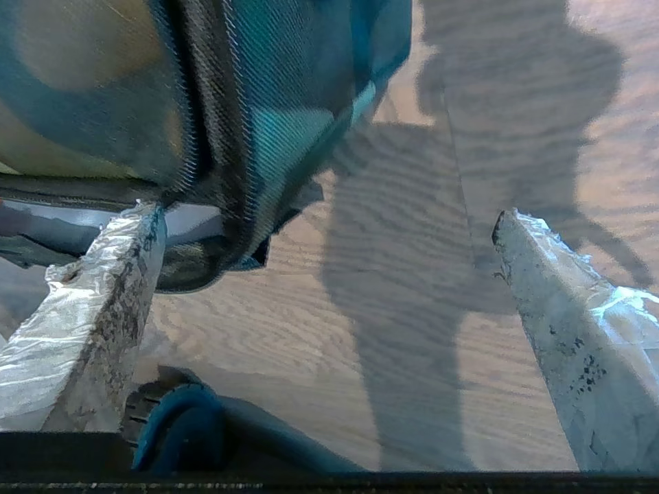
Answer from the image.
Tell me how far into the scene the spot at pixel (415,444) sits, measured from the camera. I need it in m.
Around 0.45 m.

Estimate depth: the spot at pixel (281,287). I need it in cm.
I'd estimate 38 cm.

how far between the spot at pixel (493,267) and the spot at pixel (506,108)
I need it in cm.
It comes to 11 cm.

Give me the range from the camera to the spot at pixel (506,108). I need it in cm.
The spot at pixel (506,108) sits about 24 cm away.

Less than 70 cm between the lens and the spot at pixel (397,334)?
Yes.

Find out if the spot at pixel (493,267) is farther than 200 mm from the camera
Yes.

